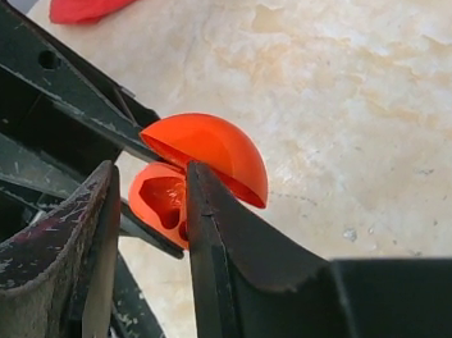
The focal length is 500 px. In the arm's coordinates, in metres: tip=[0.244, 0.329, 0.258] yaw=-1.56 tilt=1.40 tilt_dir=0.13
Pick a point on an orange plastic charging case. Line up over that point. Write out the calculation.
Orange plastic charging case: pixel (185, 137)
Where the gripper would land: (181, 183)
Error right in the picture ≈ 0.010 m
Error up in the picture ≈ 0.008 m
Picture right, in the arm's axes = (cos(yaw), sin(yaw)) = (cos(-1.56), sin(-1.56)) = (0.011, -1.000)
Picture up, in the arm's axes = (-sin(yaw), cos(yaw)) = (1.000, 0.011)
Move = error right * picture right + error up * picture up = 0.010 * (0.011, -1.000) + 0.008 * (1.000, 0.011) = (0.008, -0.010) m
Target = tip + move = (0.244, 0.329) + (0.008, -0.010) = (0.252, 0.319) m
Length of the move = sqrt(0.008^2 + (-0.010)^2) = 0.013 m
Lined up already (within 0.02 m)? 0.013 < 0.02, so yes
